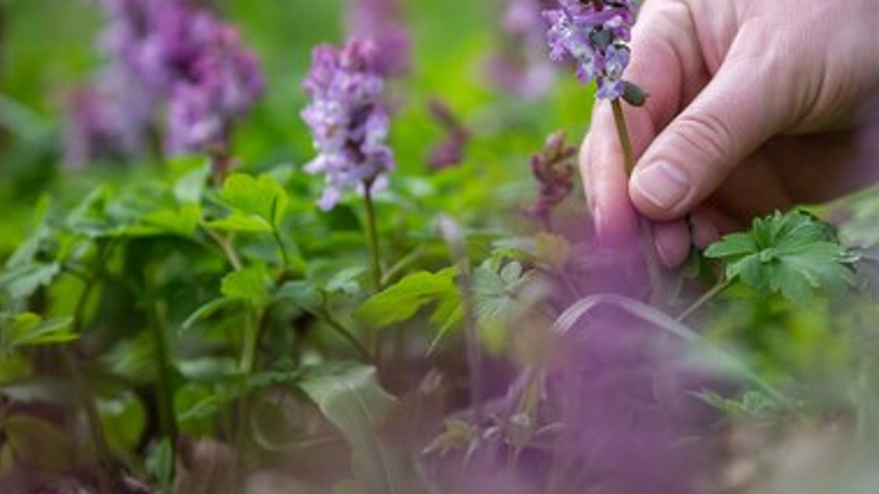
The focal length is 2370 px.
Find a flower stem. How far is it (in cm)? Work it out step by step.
Pixel: (641, 221)
Opposite edges: (615, 98), (659, 300)
Apparent size = sqrt((659 - 615)^2 + (300 - 98)^2) = 207 px
Actual size ≈ 6.7 cm
Depth = focal length * actual size / apparent size = 2370 * 6.7 / 207 = 76.7 cm
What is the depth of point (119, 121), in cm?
111.6
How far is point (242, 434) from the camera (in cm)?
80.4
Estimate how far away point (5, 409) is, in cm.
80.8
